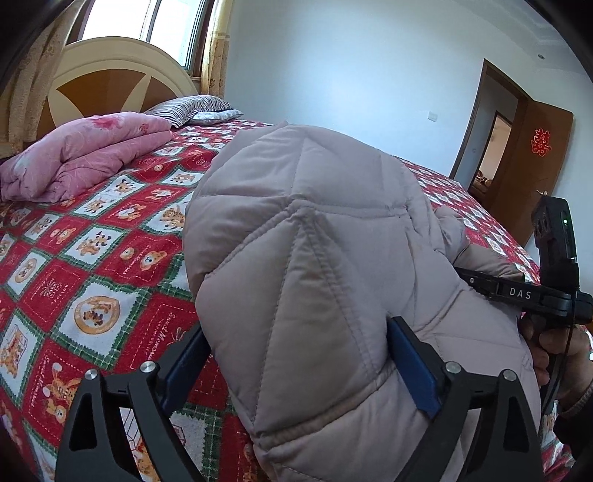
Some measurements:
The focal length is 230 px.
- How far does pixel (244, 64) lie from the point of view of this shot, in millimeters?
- About 1630 mm.
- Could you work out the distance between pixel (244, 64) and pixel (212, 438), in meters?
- About 2.575 m.
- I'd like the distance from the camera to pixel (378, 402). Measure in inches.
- About 2.8 in.
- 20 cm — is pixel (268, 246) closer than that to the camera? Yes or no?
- Yes.
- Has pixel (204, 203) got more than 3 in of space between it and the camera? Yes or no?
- Yes.
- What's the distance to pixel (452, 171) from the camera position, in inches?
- About 78.5 in.
